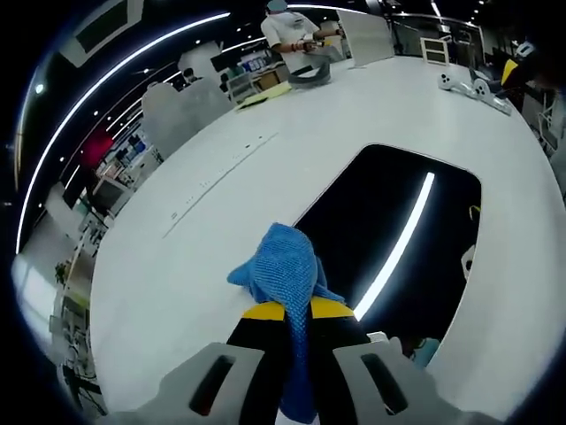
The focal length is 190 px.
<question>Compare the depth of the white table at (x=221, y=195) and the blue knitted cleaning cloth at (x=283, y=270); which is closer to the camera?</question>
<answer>The blue knitted cleaning cloth is closest.</answer>
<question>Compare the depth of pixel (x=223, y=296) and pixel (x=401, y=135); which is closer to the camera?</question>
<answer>Pixel (x=223, y=296) is closest.</answer>
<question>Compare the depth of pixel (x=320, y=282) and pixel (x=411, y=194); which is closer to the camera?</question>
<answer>Pixel (x=320, y=282) is closest.</answer>
